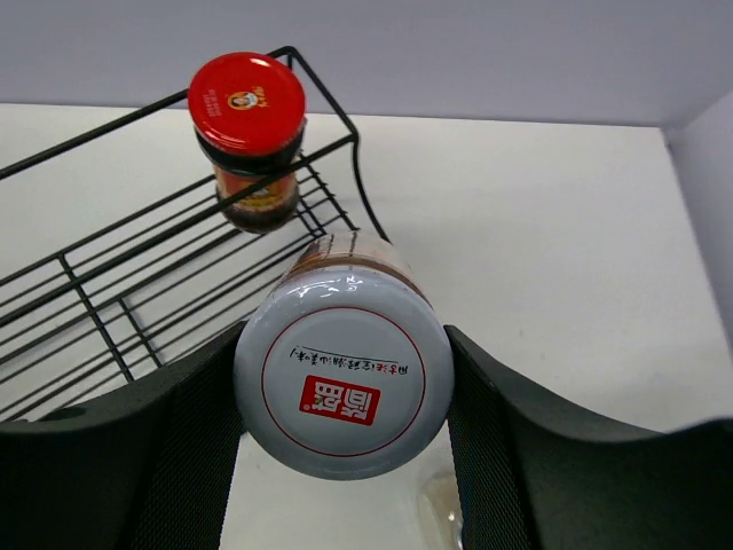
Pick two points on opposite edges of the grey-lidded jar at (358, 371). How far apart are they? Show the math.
True span ≈ 5.7 cm
Edge pixels: (266, 300), (437, 431)
Apparent span = √((437 − 266)² + (431 − 300)²) = 215 px
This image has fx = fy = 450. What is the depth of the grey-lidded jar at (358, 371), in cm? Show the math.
Distance = focal length × true span / apparent span = 450 × 5.7 / 215 = 11.9 cm
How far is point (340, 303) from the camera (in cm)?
11.1
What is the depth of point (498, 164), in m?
0.596
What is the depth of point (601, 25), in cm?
47.7
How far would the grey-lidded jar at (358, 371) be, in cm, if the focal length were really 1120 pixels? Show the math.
Distance = focal length × true span / apparent span = 1120 × 5.7 / 215 = 29.7 cm
